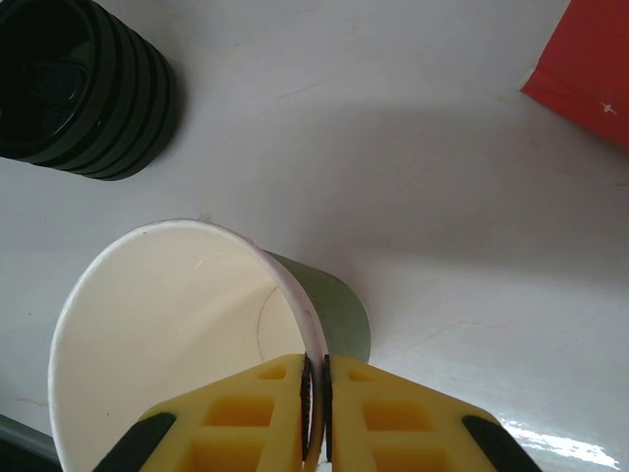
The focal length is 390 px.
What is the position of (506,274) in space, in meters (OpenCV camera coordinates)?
(0.090, 0.018, 0.179)

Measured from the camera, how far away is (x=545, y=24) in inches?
6.84

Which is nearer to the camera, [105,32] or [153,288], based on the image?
[153,288]

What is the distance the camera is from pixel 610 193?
0.165 m

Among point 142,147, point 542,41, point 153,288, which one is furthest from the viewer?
point 142,147

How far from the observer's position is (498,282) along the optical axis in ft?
0.591

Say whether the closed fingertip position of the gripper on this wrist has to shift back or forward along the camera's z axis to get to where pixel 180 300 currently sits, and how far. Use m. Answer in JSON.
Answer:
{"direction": "forward", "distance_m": 0.051}

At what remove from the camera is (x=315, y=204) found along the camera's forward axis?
0.691 ft

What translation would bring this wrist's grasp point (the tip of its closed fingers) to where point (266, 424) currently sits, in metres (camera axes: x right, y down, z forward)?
(-0.010, 0.001, -0.024)

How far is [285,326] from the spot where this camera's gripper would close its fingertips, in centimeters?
9.9

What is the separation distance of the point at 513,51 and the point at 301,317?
169 millimetres

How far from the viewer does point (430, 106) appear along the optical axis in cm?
19.0

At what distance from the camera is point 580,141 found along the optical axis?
6.66 inches

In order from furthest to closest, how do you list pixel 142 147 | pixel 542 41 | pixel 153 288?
pixel 142 147 > pixel 542 41 > pixel 153 288

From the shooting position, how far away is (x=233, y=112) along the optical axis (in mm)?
228

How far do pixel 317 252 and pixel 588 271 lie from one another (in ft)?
0.412

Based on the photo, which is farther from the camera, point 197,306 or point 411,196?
point 411,196

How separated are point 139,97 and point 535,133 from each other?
0.634 feet

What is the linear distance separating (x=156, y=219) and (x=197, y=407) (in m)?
0.202

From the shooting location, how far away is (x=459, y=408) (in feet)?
0.215

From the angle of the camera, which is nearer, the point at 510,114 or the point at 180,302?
the point at 180,302

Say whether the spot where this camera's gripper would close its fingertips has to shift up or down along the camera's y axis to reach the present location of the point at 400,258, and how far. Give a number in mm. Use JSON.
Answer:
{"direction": "up", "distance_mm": 23}

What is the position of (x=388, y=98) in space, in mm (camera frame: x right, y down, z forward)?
(39, -70, 198)

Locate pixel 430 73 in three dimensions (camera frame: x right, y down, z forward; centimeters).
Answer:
(5.9, -8.1, 19.1)

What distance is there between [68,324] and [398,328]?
0.144 m

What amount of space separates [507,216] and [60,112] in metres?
0.246

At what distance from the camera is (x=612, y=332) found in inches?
6.49
